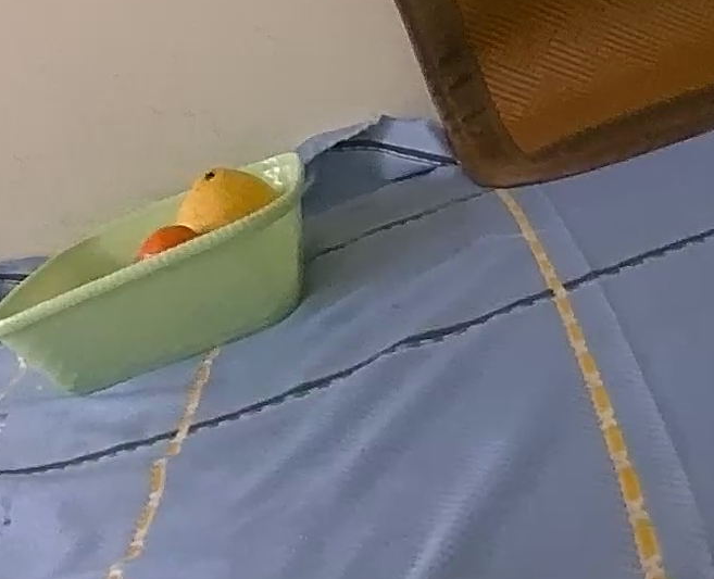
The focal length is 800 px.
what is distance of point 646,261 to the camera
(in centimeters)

about 29.6 cm

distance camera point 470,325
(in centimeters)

about 30.3 cm

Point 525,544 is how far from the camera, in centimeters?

about 19.1 cm

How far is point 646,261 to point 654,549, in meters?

about 0.146 m

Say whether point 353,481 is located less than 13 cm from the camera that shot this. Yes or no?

no

